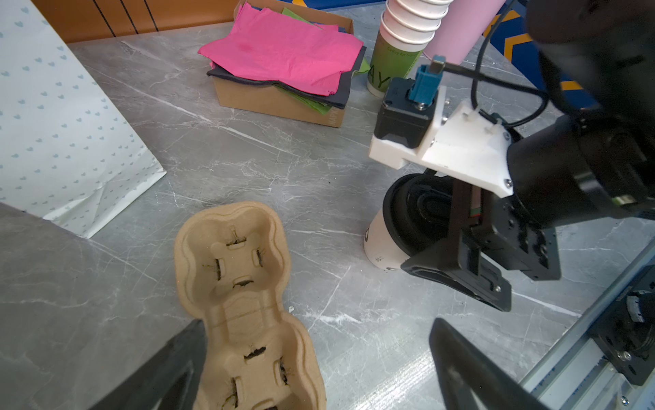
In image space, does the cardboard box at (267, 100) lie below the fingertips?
No.
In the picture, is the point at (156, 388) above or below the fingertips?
The point at (156, 388) appears below the fingertips in the picture.
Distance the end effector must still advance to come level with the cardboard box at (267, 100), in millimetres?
It's 325 mm.
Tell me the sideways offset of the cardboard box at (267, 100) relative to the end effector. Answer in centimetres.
7.6 cm to the left, roughly.
